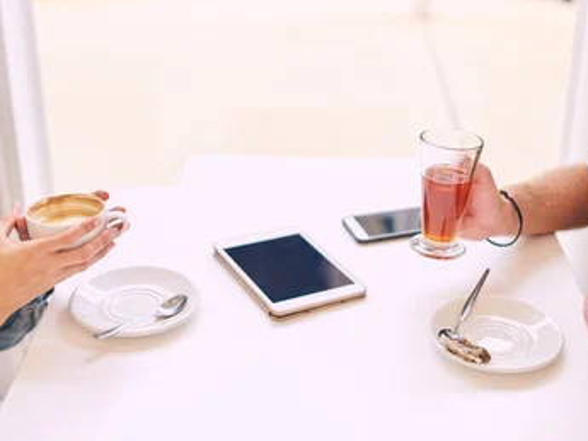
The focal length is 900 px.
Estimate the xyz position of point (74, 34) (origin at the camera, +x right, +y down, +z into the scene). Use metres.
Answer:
(-1.16, -0.98, 4.82)

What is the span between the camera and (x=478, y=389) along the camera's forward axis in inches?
42.0

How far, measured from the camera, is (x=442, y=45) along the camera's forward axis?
189 inches

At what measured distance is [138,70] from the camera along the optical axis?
14.1ft

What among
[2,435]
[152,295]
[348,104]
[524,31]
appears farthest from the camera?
[524,31]

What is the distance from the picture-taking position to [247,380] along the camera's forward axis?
1075 millimetres

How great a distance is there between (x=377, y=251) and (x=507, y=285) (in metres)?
0.20

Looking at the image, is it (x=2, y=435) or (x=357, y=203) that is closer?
(x=2, y=435)

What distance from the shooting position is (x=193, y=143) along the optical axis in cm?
356

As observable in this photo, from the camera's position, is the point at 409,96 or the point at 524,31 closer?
the point at 409,96

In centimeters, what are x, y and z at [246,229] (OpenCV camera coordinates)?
(-8, 1, 145)

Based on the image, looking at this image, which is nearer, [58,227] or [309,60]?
[58,227]

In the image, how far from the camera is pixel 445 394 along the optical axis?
1.06m

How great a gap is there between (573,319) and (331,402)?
0.39m

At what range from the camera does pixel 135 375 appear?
109cm

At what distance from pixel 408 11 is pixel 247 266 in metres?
4.38

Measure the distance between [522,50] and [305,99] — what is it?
1368 mm

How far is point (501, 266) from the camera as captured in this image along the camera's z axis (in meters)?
1.35

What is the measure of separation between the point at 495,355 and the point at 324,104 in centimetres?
293

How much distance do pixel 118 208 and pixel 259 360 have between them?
305 millimetres

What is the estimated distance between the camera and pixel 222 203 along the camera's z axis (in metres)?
1.53

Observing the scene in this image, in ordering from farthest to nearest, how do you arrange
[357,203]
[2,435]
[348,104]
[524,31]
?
[524,31]
[348,104]
[357,203]
[2,435]

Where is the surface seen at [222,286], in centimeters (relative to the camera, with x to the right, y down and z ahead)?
(-10, 9, 128)
